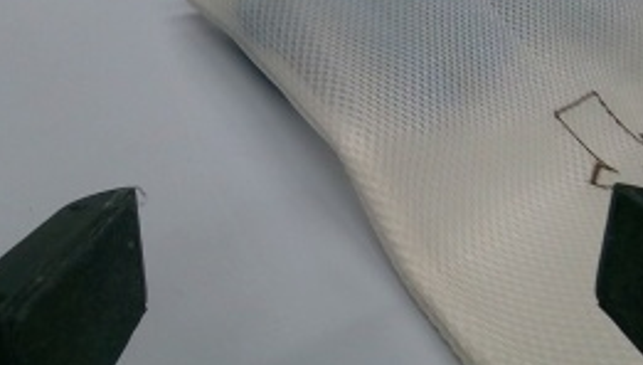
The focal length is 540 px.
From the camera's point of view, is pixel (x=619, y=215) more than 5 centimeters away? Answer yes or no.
yes

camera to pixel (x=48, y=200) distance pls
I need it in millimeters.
approx. 204 millimeters

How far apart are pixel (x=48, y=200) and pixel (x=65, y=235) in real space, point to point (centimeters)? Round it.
approx. 14 centimeters

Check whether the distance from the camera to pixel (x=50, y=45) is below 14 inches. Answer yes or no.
yes

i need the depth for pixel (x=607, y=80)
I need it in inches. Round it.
approx. 11 inches

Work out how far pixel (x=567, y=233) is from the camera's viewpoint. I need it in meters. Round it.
approx. 0.22 meters

